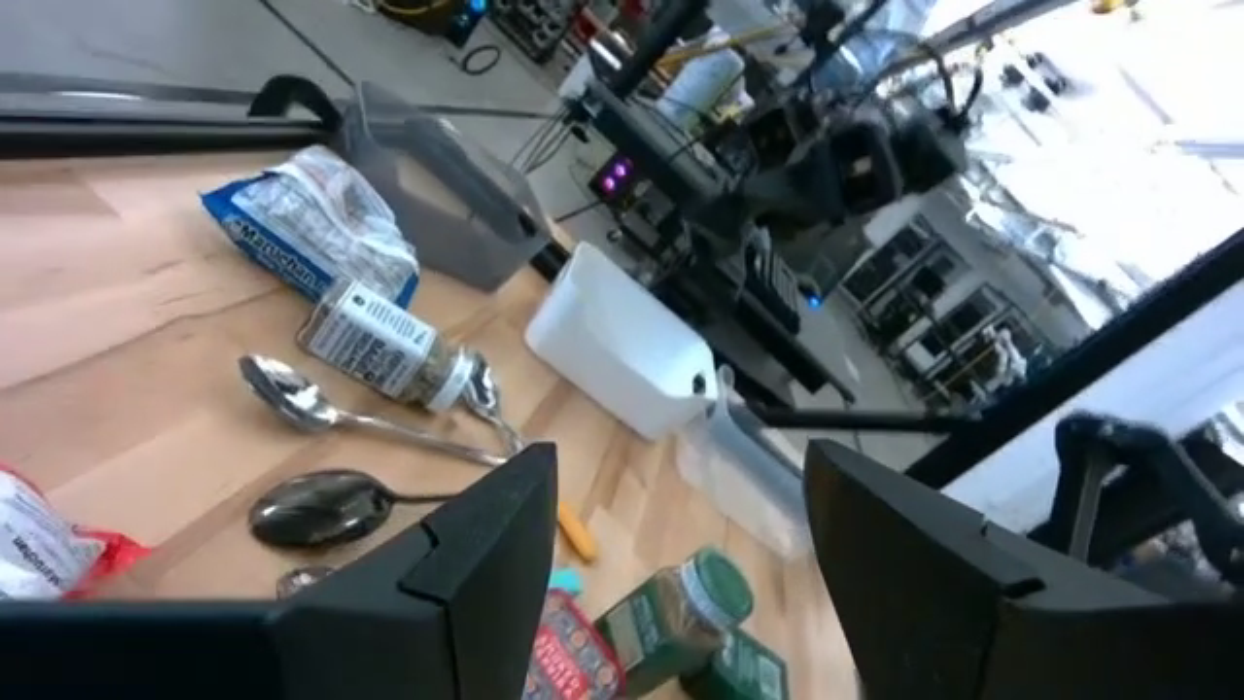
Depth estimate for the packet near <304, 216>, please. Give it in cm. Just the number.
42.1

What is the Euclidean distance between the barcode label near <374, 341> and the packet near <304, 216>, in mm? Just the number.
102

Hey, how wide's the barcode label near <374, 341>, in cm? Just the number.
6.4

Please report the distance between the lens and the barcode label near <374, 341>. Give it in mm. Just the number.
403

